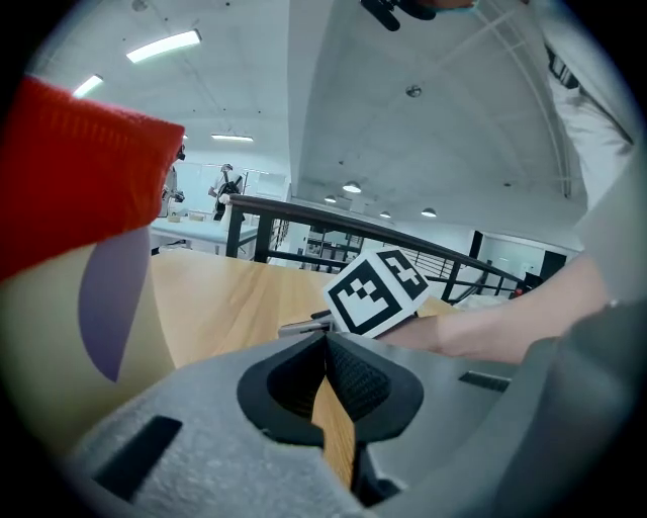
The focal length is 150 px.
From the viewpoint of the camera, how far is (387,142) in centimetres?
313.9

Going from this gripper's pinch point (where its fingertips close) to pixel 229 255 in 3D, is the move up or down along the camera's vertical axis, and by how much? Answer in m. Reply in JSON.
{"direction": "up", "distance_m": 0.060}

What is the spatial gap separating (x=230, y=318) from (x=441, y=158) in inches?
194.26

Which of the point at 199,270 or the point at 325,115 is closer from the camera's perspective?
the point at 199,270

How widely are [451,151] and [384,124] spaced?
173.0 cm

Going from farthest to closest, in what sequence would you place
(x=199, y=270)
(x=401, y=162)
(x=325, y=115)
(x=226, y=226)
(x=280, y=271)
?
(x=401, y=162)
(x=325, y=115)
(x=226, y=226)
(x=280, y=271)
(x=199, y=270)

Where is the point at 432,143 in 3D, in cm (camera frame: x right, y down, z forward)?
(249.8, -262.6, 259.5)

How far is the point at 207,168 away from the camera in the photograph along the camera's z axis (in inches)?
152.06

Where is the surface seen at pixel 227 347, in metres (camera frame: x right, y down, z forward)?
(-0.141, 0.133, 0.183)

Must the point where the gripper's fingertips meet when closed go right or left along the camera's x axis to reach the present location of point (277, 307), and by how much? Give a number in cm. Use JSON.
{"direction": "left", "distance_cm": 11.3}

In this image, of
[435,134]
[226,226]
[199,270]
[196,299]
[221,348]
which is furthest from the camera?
[435,134]

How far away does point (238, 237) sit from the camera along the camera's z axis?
694 mm

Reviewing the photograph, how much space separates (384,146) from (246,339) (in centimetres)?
466.4

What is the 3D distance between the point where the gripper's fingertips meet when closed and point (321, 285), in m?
0.409

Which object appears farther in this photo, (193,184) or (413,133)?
(193,184)

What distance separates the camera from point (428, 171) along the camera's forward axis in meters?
3.707

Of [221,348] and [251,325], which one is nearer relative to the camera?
[221,348]

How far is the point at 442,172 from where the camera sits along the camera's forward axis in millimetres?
3457

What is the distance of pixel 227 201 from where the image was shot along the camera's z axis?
41.04 inches

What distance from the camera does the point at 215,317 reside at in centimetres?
23.5

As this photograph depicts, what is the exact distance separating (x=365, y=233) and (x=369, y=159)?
4.560 meters

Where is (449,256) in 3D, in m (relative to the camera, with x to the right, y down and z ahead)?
(0.934, -0.002, 0.952)

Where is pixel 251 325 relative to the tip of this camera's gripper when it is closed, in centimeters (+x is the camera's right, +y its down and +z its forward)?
(-13.9, 7.0, 13.7)

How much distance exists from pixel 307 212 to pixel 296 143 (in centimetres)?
214.1

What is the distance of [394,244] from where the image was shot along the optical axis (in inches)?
32.94

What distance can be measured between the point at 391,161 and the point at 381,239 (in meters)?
4.454

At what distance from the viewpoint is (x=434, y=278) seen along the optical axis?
100.3 centimetres
